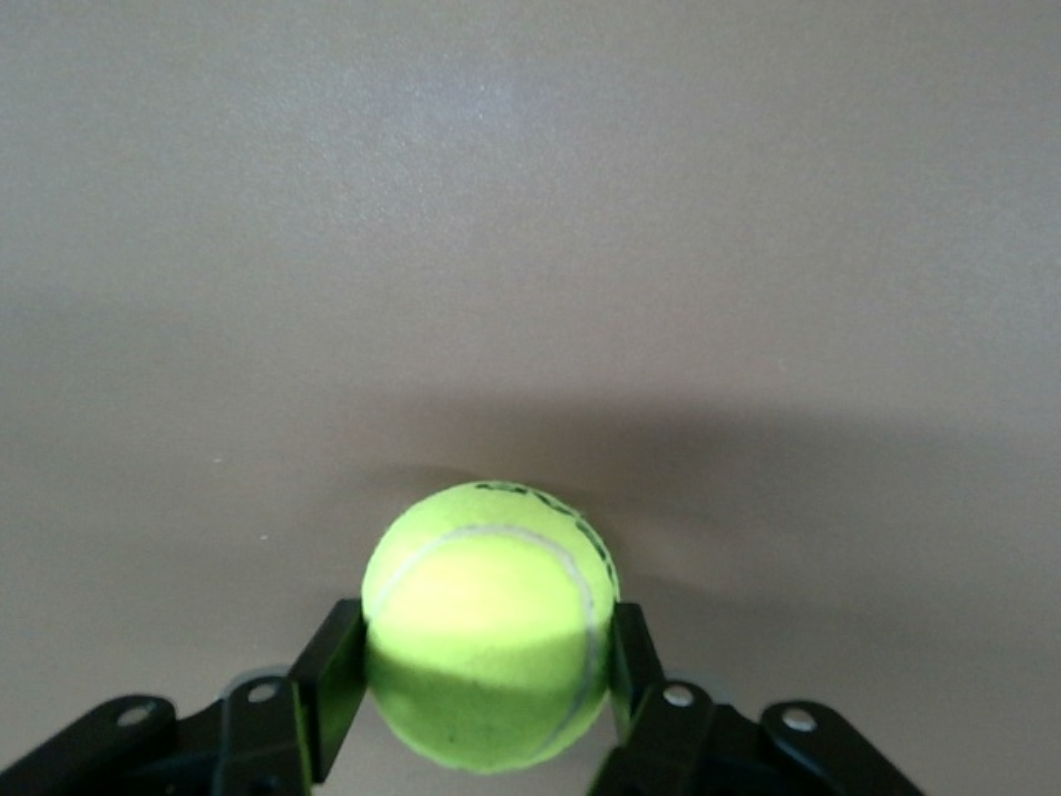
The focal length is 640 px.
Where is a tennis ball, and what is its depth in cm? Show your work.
Position in the image: (491, 584)
Edge pixels: (368, 626), (609, 626)
Apparent size = 609 - 368 = 241 px
Actual size: about 5.4 cm
Distance from the camera = focal length * actual size / apparent size = 640 * 5.4 / 241 = 14.3 cm
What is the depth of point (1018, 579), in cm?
16.9
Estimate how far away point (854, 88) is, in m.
0.154
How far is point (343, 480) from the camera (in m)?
0.178
